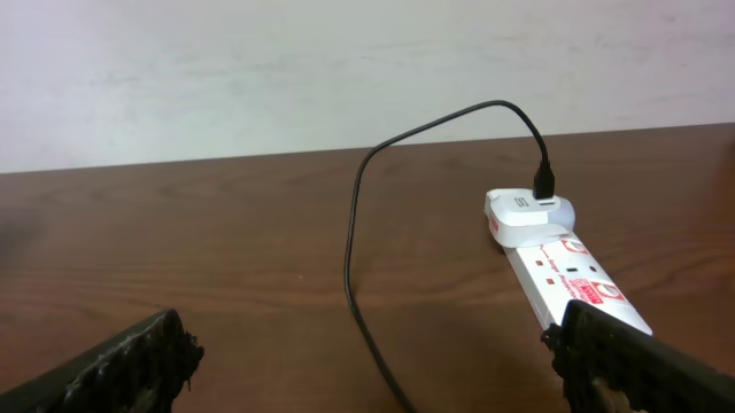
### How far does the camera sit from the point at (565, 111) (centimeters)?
It's roughly 58.0 cm from the lens.

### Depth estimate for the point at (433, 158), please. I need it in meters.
Roughly 0.557 m from the viewpoint.

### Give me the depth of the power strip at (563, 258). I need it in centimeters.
It's 31.6 cm away.

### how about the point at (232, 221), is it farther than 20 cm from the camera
Yes

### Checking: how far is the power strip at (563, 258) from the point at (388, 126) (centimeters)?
~35.8 cm

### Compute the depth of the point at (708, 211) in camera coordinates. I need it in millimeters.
The camera is 401 mm from the point at (708, 211).

